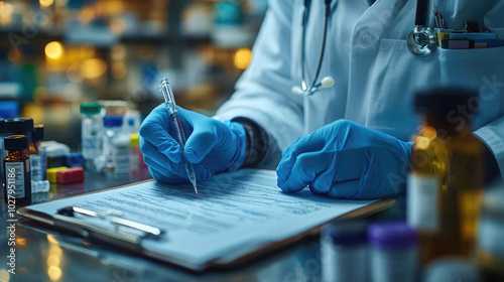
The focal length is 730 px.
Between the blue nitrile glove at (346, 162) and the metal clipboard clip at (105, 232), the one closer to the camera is the metal clipboard clip.
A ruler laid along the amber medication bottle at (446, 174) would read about 12.6 cm.
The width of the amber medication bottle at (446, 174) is 5.3 cm.
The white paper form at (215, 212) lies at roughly 72.7 cm from the camera.
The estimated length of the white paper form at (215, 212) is 33.8 cm.
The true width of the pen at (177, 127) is 1.0 cm.
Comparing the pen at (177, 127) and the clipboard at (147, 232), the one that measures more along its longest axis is the clipboard.
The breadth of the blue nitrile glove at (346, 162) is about 8.3 cm.
